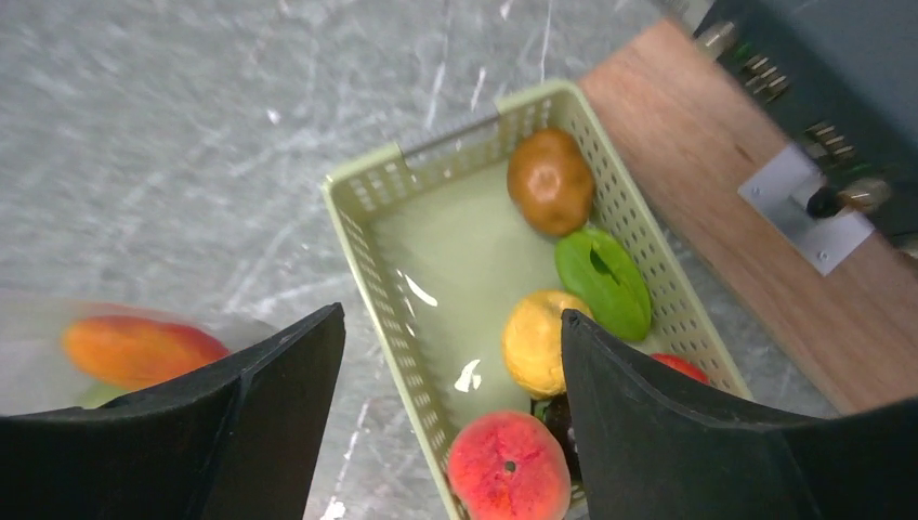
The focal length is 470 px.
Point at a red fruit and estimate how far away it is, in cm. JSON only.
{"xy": [135, 352], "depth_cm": 28.8}
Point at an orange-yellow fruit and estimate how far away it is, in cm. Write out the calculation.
Position in the image: (530, 343)
Edges: (525, 388), (558, 291)
Span in pixels = √((558 − 525)² + (388 − 291)²) = 102 px
Real span ≈ 7.4 cm
Distance from the camera = focal length × real span / span in pixels = 470 × 7.4 / 102 = 34.1 cm
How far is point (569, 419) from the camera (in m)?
0.333
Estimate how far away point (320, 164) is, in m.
0.438
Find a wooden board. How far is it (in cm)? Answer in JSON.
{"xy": [696, 140], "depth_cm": 42.3}
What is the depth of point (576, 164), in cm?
36.9
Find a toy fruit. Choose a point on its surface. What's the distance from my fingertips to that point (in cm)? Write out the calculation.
Where the fingertips would meet: pixel (449, 317), depth ≈ 14.9 cm
Toy fruit: pixel (508, 476), depth ≈ 28.6 cm
Forward = object depth − fingertip depth = 28.6 − 14.9 = 13.7 cm
Right of the fingertips ≈ 3.1 cm
Down from the fingertips ≈ 11.5 cm
Straight-line distance = √(forward² + right² + down²) = √(13.7² + 3.1² + 11.5²) = 18.2 cm
